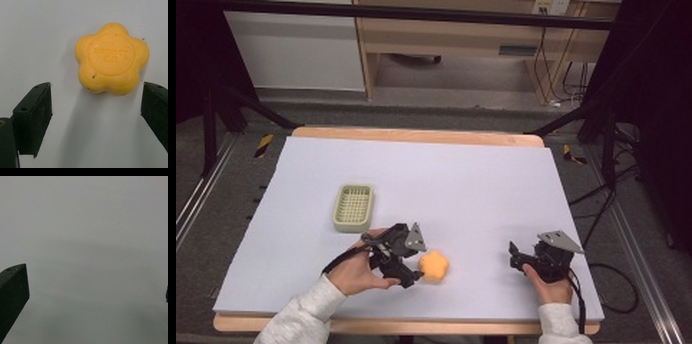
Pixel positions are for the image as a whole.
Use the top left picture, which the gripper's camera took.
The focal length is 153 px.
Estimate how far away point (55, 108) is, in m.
0.15
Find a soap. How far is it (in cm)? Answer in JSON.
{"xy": [111, 58], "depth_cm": 12.2}
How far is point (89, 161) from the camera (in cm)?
13.9
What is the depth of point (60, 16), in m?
0.17
